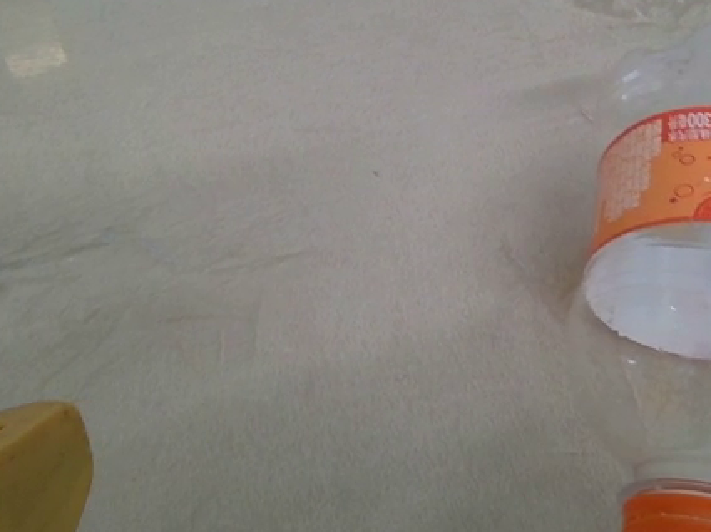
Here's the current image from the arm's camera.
The distance from the camera to the orange-label bottle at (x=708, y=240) is 14.7 centimetres.
Laterally, the orange-label bottle lies away from the gripper tips by 6.8 centimetres to the right.
